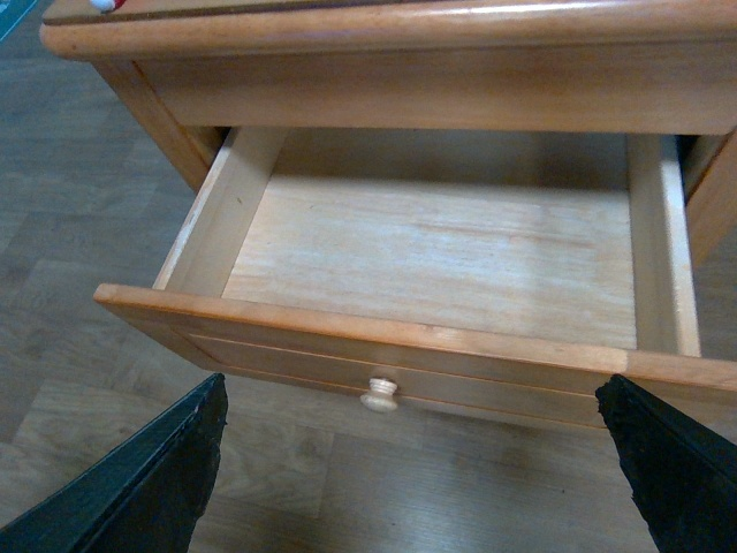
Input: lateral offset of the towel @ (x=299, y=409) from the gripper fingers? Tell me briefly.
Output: I can't find the towel in this picture.
